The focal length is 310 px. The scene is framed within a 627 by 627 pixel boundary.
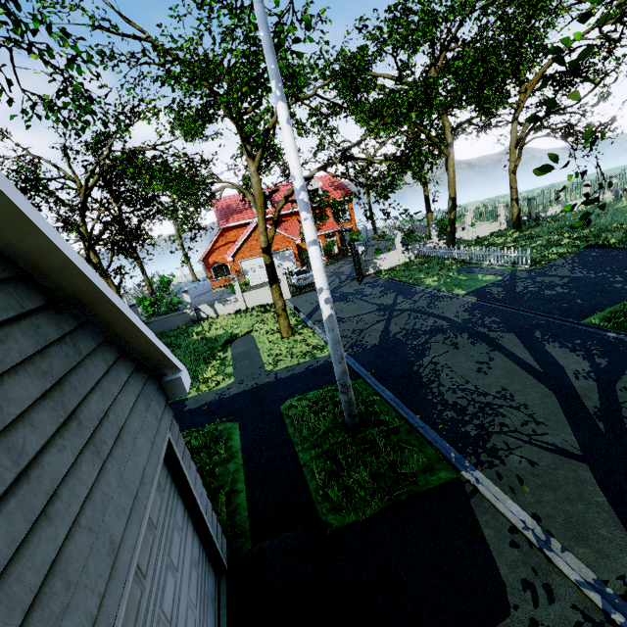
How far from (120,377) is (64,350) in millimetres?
898

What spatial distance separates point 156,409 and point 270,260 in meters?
10.7

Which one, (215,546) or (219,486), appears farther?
(219,486)

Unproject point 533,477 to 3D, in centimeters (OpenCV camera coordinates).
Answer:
(391, 292, 557)

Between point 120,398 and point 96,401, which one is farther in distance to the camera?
point 120,398

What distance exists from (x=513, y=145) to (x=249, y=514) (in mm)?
28084

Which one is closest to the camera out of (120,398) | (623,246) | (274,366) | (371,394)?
(120,398)

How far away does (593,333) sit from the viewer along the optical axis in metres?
9.51

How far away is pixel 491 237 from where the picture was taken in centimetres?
2477

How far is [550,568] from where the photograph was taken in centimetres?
428

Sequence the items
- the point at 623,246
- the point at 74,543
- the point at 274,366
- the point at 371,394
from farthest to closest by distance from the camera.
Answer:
the point at 623,246
the point at 274,366
the point at 371,394
the point at 74,543

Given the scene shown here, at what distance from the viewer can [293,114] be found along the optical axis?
19.9 m

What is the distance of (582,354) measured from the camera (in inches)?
340

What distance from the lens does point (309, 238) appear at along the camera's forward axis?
20.8ft

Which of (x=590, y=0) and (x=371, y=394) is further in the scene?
(x=371, y=394)

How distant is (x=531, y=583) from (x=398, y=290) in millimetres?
15272

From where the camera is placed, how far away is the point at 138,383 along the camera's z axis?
363 cm

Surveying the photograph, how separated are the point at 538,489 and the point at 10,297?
7.36 m

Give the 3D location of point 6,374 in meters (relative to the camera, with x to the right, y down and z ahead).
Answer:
(-1.76, 0.35, 1.80)

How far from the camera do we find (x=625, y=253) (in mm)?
14836

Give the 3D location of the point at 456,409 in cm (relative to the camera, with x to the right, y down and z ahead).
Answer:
(350, 235, 770)

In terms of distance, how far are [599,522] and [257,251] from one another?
27.5m

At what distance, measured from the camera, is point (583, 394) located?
7.18 metres
